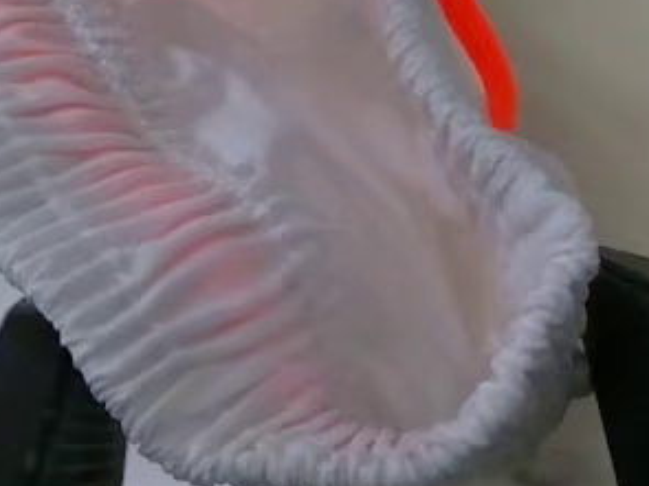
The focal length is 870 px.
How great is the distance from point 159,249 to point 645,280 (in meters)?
0.043

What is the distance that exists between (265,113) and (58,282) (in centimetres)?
3.5

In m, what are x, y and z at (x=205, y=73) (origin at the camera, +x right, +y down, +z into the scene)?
(-0.013, -0.019, 0.097)

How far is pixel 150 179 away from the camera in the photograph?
0.078 metres

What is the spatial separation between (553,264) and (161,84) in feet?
0.139

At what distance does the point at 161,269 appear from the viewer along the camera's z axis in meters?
0.073

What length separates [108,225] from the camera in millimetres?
74

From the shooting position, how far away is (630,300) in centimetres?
7.9

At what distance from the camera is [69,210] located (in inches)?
2.91

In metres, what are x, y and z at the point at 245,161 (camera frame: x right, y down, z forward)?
(-0.008, -0.008, 0.085)

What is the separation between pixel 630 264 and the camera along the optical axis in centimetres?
8.3

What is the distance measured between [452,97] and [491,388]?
1.09 inches

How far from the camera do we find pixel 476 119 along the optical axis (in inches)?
3.29

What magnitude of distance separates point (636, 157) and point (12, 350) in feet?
0.533

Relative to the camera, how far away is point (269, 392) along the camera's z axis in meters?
0.071

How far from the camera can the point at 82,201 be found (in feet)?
0.246

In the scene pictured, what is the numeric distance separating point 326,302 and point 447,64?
2.7 centimetres

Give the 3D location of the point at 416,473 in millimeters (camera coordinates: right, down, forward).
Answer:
(7, 17, 67)
